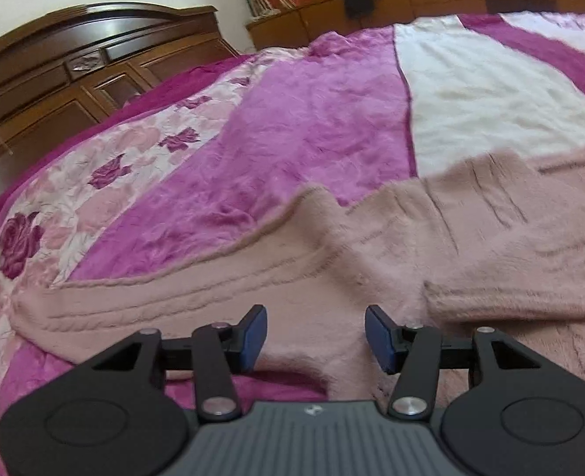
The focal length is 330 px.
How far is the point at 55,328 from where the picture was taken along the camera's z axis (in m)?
0.278

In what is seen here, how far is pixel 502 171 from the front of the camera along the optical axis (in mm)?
247

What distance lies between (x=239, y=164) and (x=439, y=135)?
26.3 centimetres

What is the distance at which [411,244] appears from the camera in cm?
22.7

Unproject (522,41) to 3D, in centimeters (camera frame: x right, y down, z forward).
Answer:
(57.8, -50.4, 56.4)

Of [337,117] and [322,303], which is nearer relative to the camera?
[322,303]

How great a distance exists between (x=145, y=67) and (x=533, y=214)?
1339mm

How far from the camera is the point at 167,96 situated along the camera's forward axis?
2.822 ft

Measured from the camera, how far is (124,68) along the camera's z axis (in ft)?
3.235

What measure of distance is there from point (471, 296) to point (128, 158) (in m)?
0.621

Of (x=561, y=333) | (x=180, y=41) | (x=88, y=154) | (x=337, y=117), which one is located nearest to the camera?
(x=561, y=333)

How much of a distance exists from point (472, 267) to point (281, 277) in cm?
13.2

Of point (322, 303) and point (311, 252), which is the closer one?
point (322, 303)

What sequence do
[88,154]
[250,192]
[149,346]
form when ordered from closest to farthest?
[149,346], [250,192], [88,154]

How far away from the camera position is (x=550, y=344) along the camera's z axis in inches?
4.71

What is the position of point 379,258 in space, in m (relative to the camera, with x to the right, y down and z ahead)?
(0.061, 0.014, 0.223)

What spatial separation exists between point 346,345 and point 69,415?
5.58 inches

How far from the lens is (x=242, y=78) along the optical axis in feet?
3.213

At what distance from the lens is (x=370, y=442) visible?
0.163ft

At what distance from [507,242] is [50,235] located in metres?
0.580

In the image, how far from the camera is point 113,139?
60.1 centimetres

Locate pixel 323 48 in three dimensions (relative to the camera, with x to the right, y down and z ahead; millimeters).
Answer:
(111, -728, 1104)

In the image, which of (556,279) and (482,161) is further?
(482,161)
